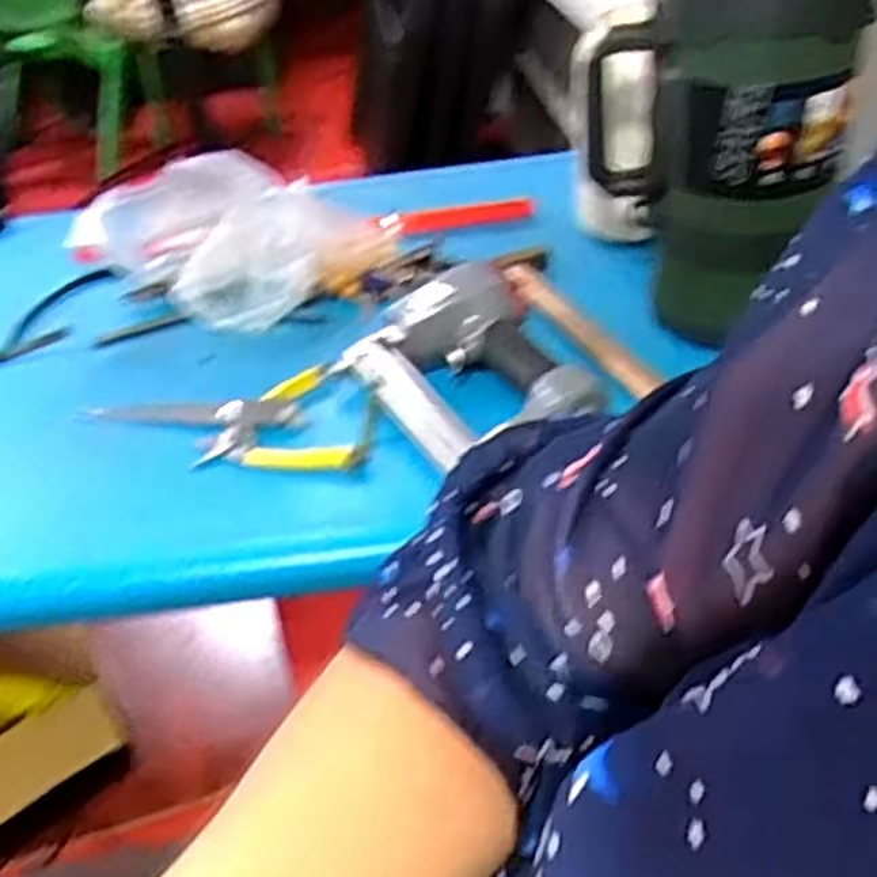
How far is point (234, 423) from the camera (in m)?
0.701
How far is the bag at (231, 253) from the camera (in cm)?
84.8
